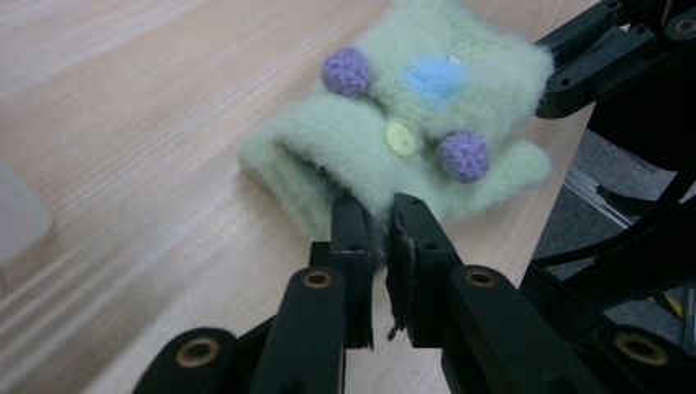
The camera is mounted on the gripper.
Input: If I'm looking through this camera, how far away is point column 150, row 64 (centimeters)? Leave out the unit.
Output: 14.6
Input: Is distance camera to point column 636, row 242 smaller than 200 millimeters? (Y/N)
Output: N
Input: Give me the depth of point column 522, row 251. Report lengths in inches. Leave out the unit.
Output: 6.1
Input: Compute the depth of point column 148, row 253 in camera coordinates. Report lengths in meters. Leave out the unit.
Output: 0.114
